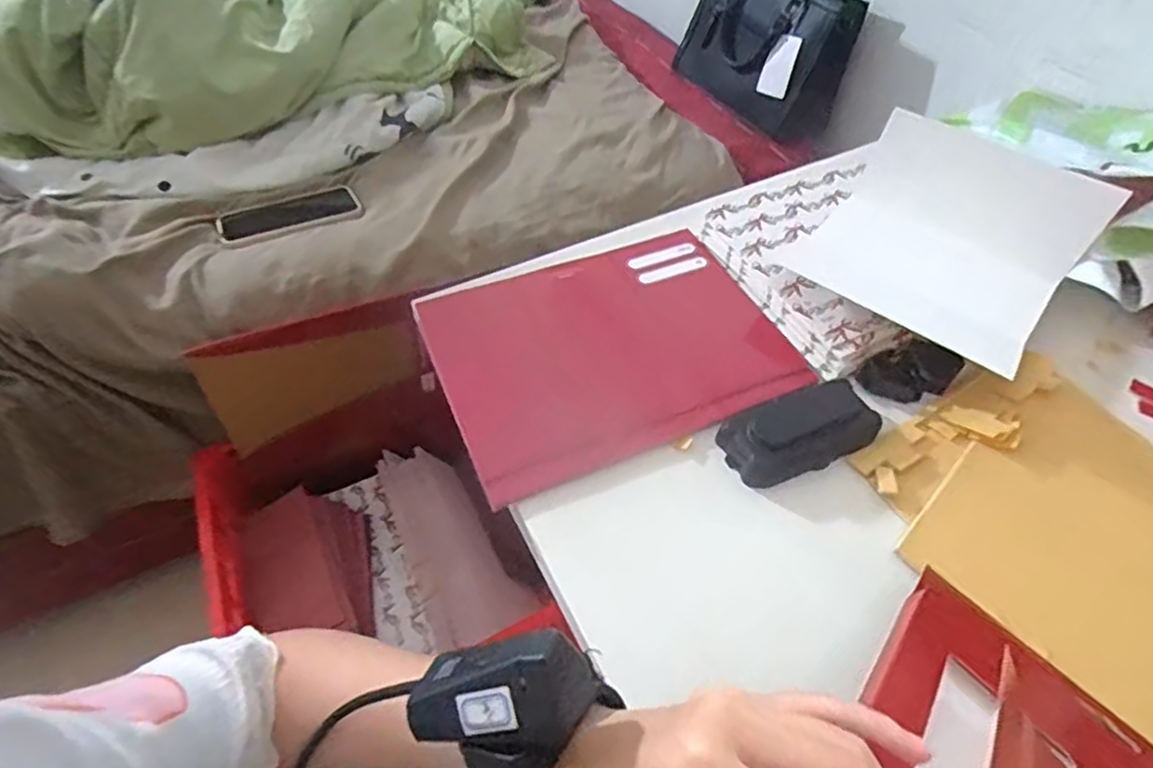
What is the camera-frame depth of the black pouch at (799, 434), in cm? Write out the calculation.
Edges: (725, 462), (869, 406)
Physical size parallel to the image plane ≈ 10.6 cm
Apparent size = √((869 - 725)² + (462 - 406)²) = 155 px
Focal length ≈ 640 px
Distance from the camera = focal length × physical size / apparent size = 640 × 10.6 / 155 = 43.8 cm
